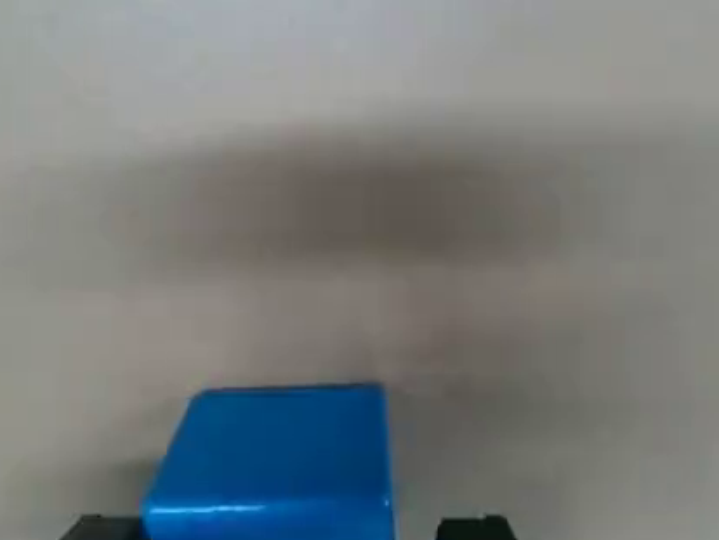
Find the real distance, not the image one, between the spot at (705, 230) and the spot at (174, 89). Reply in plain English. ~12.7 cm
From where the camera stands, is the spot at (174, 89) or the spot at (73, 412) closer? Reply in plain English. I'd say the spot at (174, 89).
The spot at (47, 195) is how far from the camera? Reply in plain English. Maybe 15.7 cm.
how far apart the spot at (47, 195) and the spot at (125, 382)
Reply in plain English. It comes to 5.1 cm.
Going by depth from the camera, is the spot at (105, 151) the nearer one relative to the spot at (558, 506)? Yes.
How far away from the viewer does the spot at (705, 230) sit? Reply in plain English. 16.2 cm from the camera.
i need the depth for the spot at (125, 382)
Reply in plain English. It's 17.2 cm away.
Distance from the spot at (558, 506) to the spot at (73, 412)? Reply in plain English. About 13.6 cm apart.
